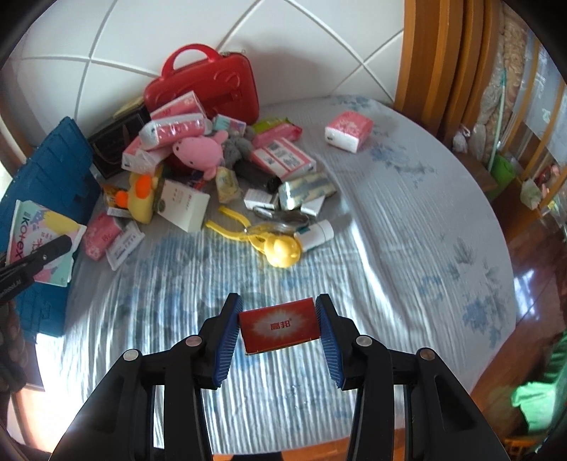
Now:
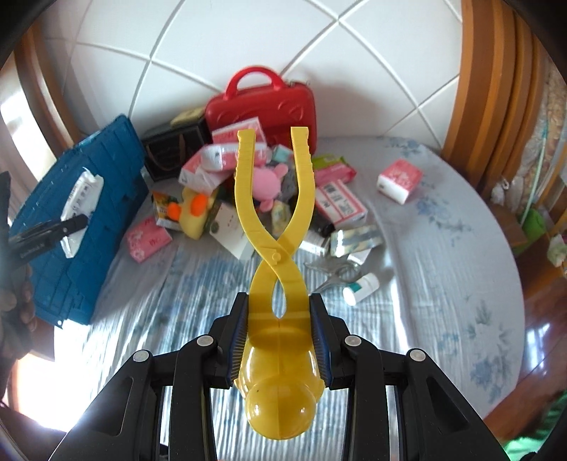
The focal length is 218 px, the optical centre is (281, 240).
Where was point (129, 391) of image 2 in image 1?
on the gripper
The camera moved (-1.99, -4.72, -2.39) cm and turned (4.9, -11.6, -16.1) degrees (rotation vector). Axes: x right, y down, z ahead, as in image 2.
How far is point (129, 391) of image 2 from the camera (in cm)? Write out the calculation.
In image 1: it moves with the camera, so can't triangulate
Depth ≈ 4.3 cm
